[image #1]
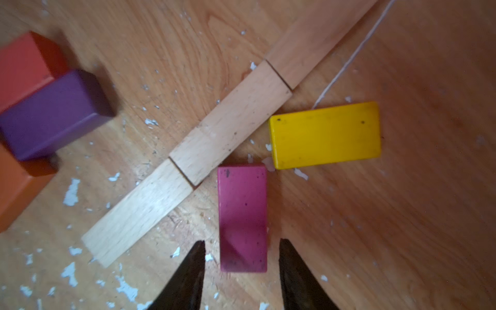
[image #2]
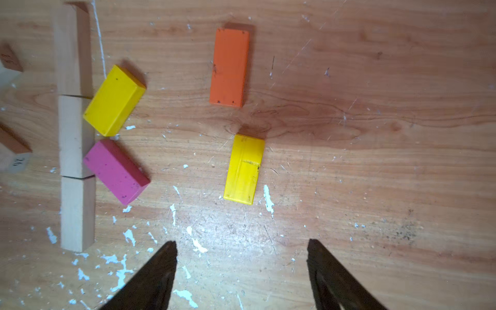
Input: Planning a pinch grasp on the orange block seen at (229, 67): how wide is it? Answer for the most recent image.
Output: 0.030 meters or so.
